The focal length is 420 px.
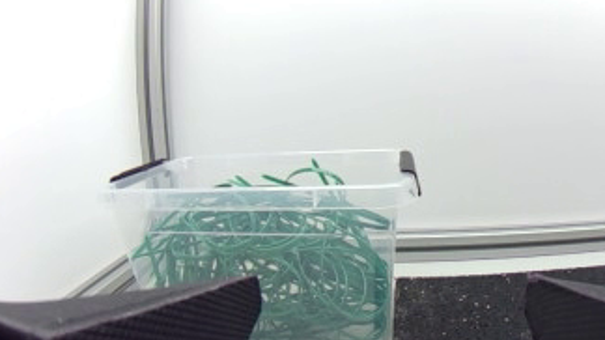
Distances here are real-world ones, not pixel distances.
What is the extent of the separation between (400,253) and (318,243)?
1.000ft

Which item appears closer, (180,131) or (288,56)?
(288,56)

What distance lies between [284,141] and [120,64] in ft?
0.928

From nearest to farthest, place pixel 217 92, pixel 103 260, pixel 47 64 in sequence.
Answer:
1. pixel 47 64
2. pixel 103 260
3. pixel 217 92

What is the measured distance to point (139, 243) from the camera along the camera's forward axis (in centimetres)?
36.6

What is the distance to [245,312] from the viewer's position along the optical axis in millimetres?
100

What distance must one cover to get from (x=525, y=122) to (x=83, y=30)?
64.0 centimetres

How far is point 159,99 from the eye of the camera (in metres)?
0.638

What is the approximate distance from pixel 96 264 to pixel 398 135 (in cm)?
46.8

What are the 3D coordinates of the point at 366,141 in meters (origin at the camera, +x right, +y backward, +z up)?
(0.094, -0.618, 0.043)

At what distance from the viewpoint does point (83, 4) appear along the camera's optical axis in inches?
19.03

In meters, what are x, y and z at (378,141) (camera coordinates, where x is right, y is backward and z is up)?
(0.110, -0.614, 0.043)

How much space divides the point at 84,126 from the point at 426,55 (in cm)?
48.6

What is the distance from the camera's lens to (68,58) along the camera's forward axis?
0.469 metres

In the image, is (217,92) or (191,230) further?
(217,92)

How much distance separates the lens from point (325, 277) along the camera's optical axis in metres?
0.328

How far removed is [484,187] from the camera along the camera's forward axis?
0.590 meters

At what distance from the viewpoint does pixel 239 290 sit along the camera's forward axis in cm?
9.7

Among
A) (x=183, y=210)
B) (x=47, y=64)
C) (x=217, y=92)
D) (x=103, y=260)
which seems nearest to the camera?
(x=183, y=210)

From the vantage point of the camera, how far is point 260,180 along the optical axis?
475 mm

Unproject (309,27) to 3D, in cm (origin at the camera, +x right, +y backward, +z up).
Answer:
(0.4, -60.6, 21.2)

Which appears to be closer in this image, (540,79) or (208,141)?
(540,79)

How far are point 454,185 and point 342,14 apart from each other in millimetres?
306
